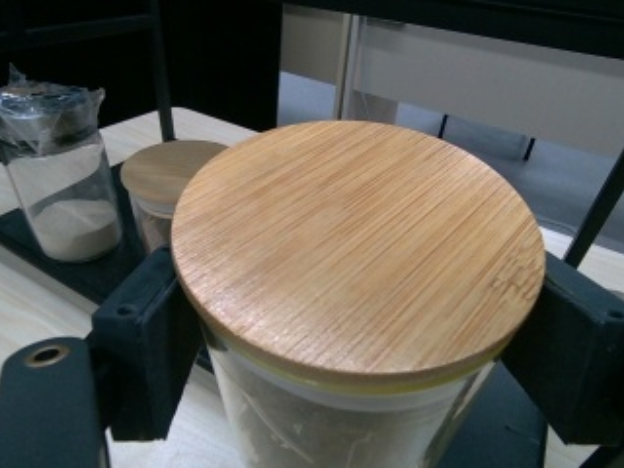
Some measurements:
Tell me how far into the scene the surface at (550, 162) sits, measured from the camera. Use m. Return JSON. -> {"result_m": 2.076}
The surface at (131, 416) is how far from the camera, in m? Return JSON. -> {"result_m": 0.068}
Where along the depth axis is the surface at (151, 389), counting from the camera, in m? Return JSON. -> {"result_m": 0.066}
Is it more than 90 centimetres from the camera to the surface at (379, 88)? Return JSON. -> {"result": true}
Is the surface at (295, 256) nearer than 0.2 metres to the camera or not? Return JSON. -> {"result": true}
